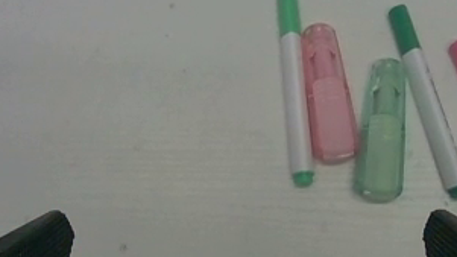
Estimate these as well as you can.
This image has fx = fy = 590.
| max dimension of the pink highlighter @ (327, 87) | 9 cm |
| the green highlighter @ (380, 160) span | 9 cm |
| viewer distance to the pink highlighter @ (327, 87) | 35 cm |
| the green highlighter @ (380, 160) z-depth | 34 cm |
